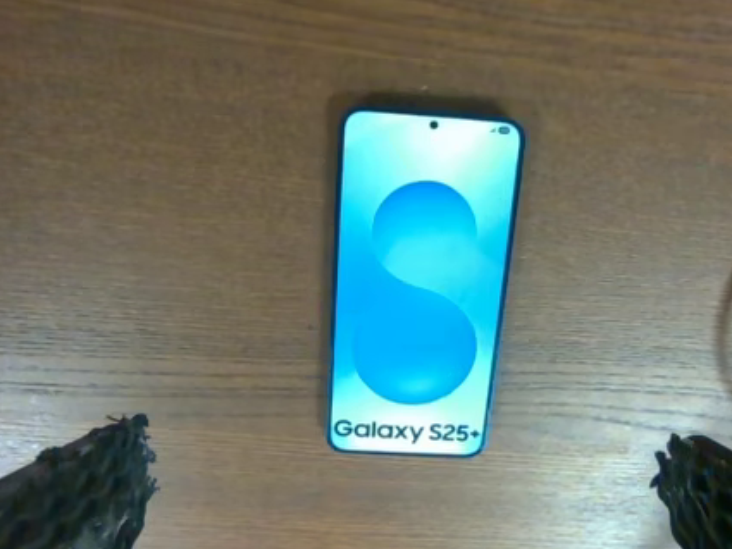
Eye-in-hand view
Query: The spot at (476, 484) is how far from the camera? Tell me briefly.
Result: From the lens, the spot at (476, 484) is about 28.1 cm away.
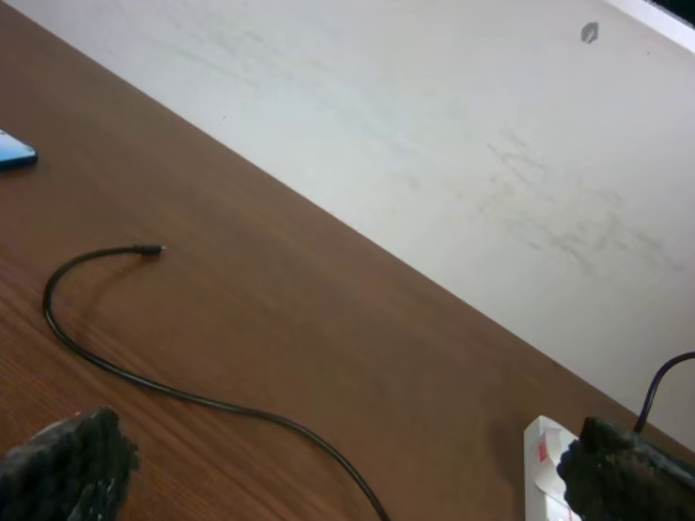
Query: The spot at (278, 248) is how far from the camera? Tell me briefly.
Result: From the lens, the spot at (278, 248) is about 50.8 cm away.
